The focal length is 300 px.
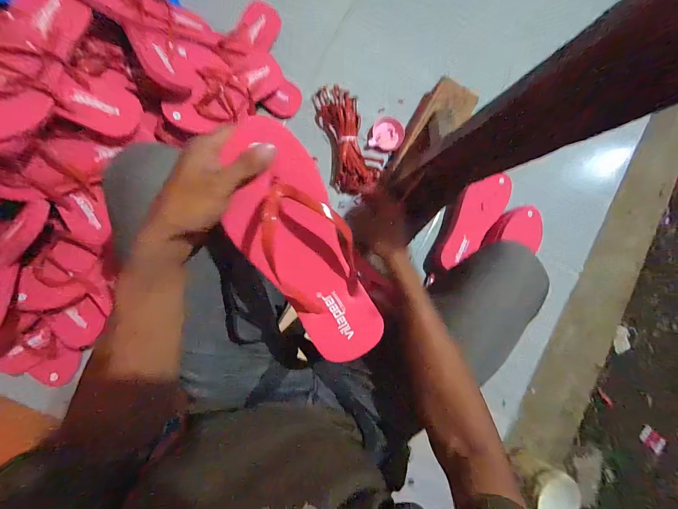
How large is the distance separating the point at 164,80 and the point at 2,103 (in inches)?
7.66

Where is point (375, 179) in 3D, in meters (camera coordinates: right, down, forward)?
(0.077, -0.160, 0.631)

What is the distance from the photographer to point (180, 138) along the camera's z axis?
20.36 inches

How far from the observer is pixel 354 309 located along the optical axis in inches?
12.08

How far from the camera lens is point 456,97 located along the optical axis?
2.071 feet

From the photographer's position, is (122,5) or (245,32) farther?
(245,32)

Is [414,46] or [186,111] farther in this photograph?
[414,46]

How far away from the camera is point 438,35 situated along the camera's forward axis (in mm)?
618

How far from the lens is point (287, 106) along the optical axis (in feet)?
2.085

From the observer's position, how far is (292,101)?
639mm

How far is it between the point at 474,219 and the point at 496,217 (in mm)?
50

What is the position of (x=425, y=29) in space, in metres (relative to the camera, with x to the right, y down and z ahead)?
(0.180, -0.469, 0.622)

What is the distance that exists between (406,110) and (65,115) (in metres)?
0.614

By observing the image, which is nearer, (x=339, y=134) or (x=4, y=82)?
(x=4, y=82)

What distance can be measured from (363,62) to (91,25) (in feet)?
1.609

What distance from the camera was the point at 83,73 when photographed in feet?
1.363

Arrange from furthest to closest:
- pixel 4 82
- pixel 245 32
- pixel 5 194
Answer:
pixel 245 32 → pixel 5 194 → pixel 4 82

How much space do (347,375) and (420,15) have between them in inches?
27.89

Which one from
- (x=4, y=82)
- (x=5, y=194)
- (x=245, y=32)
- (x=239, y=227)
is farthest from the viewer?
(x=245, y=32)

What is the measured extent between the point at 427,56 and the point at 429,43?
0.023 metres

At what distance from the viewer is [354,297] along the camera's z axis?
305 millimetres

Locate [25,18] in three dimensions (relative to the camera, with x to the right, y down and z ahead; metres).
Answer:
(-0.393, -0.295, 0.373)

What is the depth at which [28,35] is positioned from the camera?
374 millimetres
